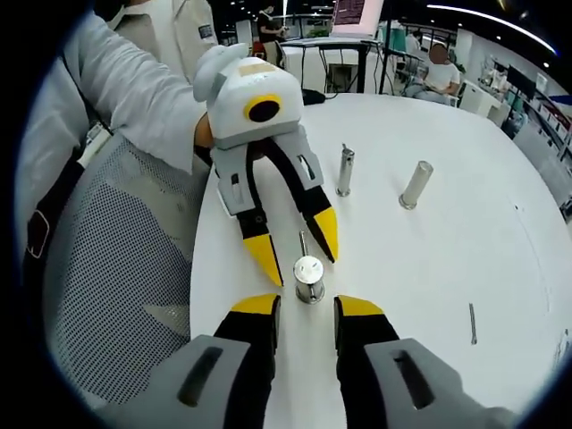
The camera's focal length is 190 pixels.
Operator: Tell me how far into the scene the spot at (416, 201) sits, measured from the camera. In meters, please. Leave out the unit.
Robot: 0.208
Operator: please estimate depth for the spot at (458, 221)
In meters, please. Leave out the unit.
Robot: 0.195
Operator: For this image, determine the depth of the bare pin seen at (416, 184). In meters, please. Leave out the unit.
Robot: 0.186
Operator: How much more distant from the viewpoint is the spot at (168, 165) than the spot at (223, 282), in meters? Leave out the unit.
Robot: 0.042
